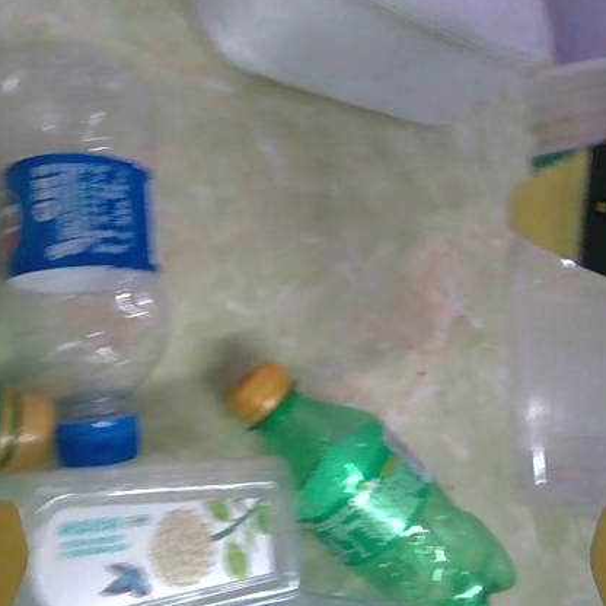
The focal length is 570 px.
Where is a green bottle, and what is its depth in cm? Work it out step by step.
Pixel: (369, 500)
Opposite edges: (327, 545), (414, 459)
Size in pixels = sqrt((414 - 327)^2 + (545 - 459)^2) = 122 px
True size ≈ 5.5 cm
Distance from the camera = focal length * true size / size in pixels = 570 * 5.5 / 122 = 25.7 cm
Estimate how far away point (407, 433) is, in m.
0.341
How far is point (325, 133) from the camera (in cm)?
36.4
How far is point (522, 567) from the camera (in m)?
0.370
